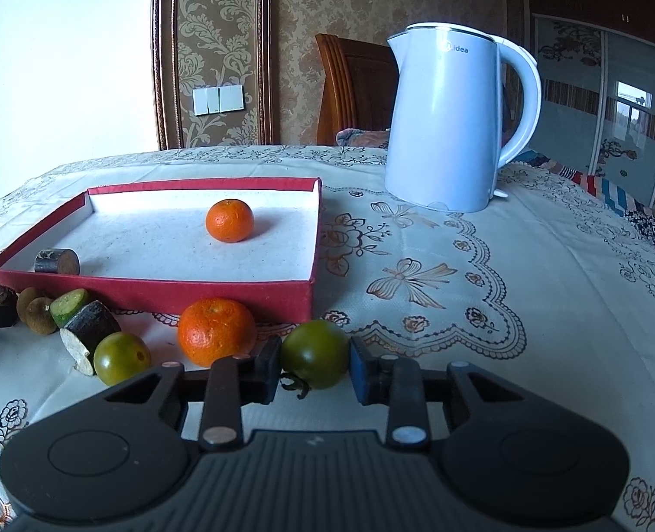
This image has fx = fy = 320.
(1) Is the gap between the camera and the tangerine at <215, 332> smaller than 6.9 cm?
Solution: no
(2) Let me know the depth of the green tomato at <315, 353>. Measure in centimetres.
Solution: 12.4 cm
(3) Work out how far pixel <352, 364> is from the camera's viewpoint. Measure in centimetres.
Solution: 12.3 cm
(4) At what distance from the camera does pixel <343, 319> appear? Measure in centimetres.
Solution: 20.7 cm
